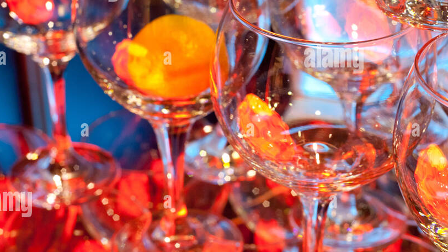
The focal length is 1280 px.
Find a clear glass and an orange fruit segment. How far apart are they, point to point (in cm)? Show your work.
Clear glass: at (164, 72), depth ≈ 58.7 cm
Orange fruit segment: at (169, 57), depth ≈ 58.7 cm
Difference in the image plane ≈ 0.7 cm
Depth difference = 58.7 - 58.7 = 0.0 cm
Straight-line distance = √(difference in the image plane² + depth difference²) = √(0.7² + 0.0²) = 0.7 cm
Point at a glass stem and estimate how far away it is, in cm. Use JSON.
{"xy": [171, 171], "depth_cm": 65.9}
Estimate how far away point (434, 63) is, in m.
0.539
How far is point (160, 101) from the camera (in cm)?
59.7
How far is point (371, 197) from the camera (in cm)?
73.4
